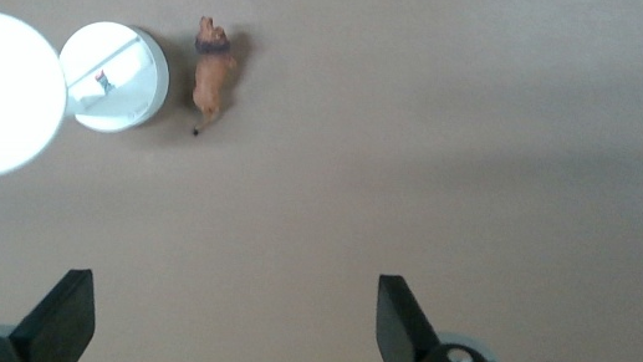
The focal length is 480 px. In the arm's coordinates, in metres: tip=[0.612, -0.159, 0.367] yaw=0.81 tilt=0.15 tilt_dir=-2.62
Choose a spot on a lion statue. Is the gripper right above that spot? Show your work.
Lion statue: pixel (212, 76)
Going straight down, the gripper lands at: (307, 160)
Gap right in the image ≈ -0.090 m
Gap up in the image ≈ 0.092 m
Image right, in the arm's axes = (cos(yaw), sin(yaw)) = (cos(0.81), sin(0.81)) = (0.689, 0.724)
Image up, in the arm's axes = (-sin(yaw), cos(yaw)) = (-0.724, 0.689)
Move = gap right × image right + gap up × image up = -0.090 × (0.689, 0.724) + 0.092 × (-0.724, 0.689) = (-0.129, -0.002) m
New position = tip + move = (0.612, -0.159) + (-0.129, -0.002) = (0.483, -0.161) m
Length of the move = √((-0.129)² + (-0.002)²) = 0.129 m
Lined up (within 0.02 m)? 0.129 ≥ 0.02, so no
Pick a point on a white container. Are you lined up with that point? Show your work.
White container: pixel (117, 77)
Going straight down, the gripper lands at: (307, 160)
Gap right in the image ≈ -0.206 m
Gap up in the image ≈ 0.095 m
Image right, in the arm's axes = (cos(yaw), sin(yaw)) = (cos(0.81), sin(0.81)) = (0.689, 0.724)
Image up, in the arm's axes = (-sin(yaw), cos(yaw)) = (-0.724, 0.689)
Move = gap right × image right + gap up × image up = -0.206 × (0.689, 0.724) + 0.095 × (-0.724, 0.689) = (-0.211, -0.084) m
New position = tip + move = (0.612, -0.159) + (-0.211, -0.084) = (0.401, -0.243) m
Length of the move = √((-0.211)² + (-0.084)²) = 0.227 m
Lined up (within 0.02 m)? 0.227 ≥ 0.02, so no
